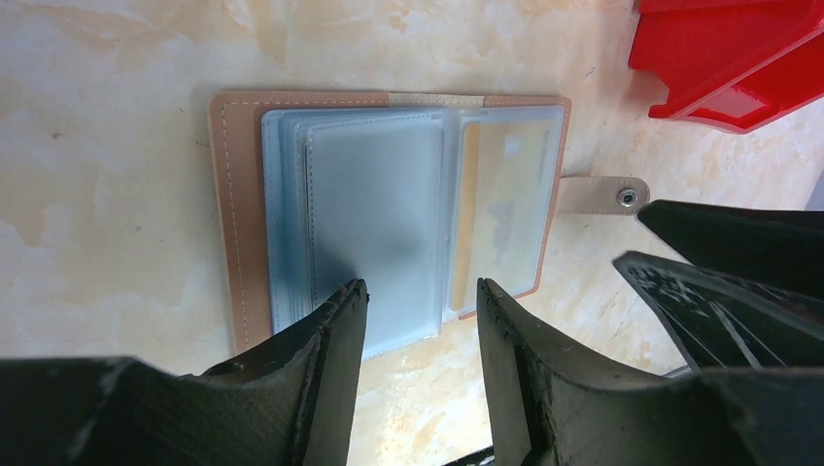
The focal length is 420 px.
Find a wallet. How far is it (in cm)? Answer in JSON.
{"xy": [398, 189], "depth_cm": 15.0}
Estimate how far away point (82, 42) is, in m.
0.097
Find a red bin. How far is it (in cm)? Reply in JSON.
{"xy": [731, 50], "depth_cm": 18.4}
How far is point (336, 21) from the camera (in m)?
0.129
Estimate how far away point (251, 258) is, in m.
0.133
